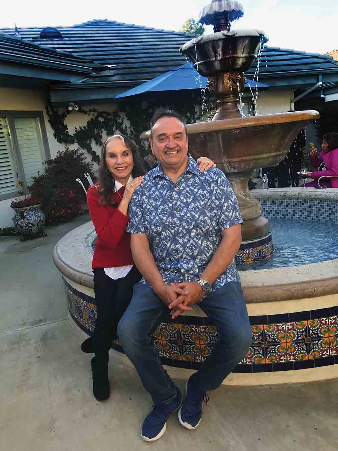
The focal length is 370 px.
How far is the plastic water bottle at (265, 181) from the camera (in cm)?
629.9
